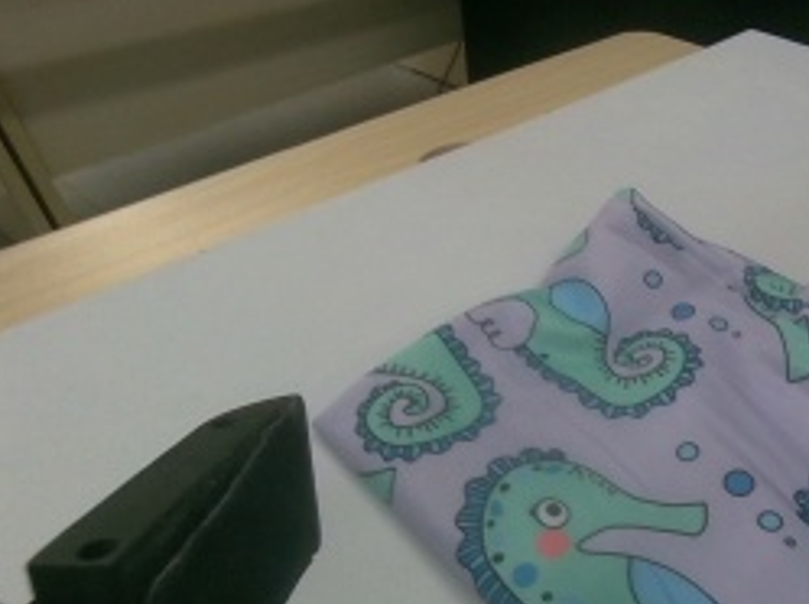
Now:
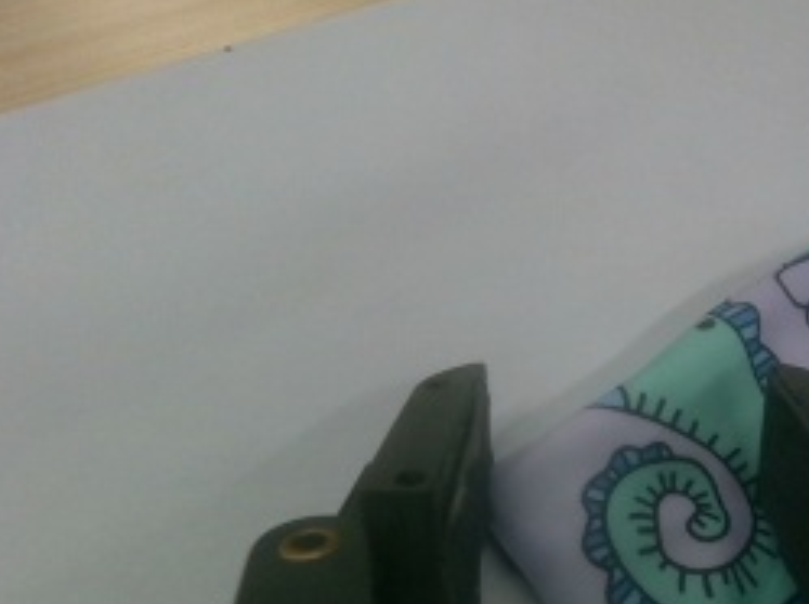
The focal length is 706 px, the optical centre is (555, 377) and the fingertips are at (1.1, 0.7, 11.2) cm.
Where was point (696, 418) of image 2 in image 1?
[415, 368]
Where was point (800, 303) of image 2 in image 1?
[478, 323]
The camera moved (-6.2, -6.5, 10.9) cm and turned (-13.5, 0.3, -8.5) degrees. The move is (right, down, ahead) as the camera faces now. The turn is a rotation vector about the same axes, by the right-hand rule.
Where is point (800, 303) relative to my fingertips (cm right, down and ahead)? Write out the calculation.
Match in image 1: (478, 323)
Lens distortion: small
With the camera's turn undone = (478, 323) rotated by (13.5, -0.3, 8.5) degrees = (492, 138)
Parallax in x = 492 - 800 = -308 px
Pixels from centre = 492 - 555 = -63 px
Depth = (focal length · move right - pixels from centre · move ahead) / parallax = (706 · (-6.2) - (-63) · 10.9) / (-308) = (-4377.2 - (-686.7)) / (-308) = -3690.5 / (-308) = 12.0 cm
Right of the camera = (x - centre x) · depth / focal length = (800 - 555) · 12.0 / 706 = 4.2 cm
Down from the camera = (y - centre y) · depth / focal length = (303 - 377) · 12.0 / 706 = -1.3 cm
Offset = (right, down, depth) - fingertips = (4.2, -1.3, 12.0) - (1.1, 0.7, 11.2) = (3.1, -2.0, 0.8) cm
Would closing now pinch that exact spot? maybe
